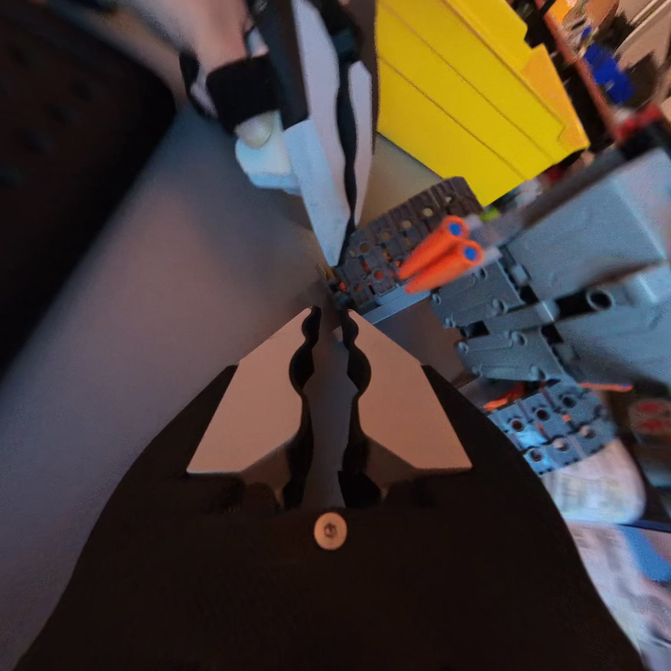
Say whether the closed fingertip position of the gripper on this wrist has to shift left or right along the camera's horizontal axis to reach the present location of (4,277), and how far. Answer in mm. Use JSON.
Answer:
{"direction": "left", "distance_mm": 113}

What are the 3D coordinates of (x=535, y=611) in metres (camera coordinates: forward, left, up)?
(0.041, -0.029, -0.041)

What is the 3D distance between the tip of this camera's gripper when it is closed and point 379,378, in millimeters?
70

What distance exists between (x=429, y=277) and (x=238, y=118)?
0.121m

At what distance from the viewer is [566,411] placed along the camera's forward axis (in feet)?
0.445

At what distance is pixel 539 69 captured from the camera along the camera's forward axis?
1.149 feet

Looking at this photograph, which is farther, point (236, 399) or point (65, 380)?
point (65, 380)

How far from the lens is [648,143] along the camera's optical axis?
7.4 centimetres

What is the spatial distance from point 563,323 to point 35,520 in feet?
0.616

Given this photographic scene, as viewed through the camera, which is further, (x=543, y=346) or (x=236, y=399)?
(x=543, y=346)

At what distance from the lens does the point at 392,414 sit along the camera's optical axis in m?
0.078

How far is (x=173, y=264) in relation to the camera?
0.144m

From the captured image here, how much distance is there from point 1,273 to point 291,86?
124 mm

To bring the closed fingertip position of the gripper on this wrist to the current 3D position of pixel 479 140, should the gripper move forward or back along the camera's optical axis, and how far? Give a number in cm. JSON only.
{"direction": "forward", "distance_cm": 12.5}

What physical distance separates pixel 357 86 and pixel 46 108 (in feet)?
0.458

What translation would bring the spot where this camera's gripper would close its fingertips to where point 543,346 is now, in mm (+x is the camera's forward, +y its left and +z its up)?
(-45, -82, -17)

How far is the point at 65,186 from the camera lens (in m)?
0.115

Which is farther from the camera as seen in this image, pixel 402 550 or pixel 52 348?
pixel 52 348

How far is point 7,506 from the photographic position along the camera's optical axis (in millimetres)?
91

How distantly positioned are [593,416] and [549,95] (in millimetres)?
386

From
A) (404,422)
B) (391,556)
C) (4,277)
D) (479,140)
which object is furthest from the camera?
(479,140)

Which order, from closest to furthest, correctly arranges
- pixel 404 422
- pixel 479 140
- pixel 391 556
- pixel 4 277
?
pixel 391 556 → pixel 404 422 → pixel 4 277 → pixel 479 140

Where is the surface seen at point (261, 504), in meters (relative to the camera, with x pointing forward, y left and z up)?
(0.057, 0.015, -0.034)

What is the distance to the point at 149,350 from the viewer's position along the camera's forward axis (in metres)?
0.125

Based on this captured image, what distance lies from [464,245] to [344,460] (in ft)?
0.403

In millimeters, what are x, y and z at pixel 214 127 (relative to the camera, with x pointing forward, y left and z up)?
(189, 81, 139)

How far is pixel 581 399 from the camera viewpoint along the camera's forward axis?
0.444 ft
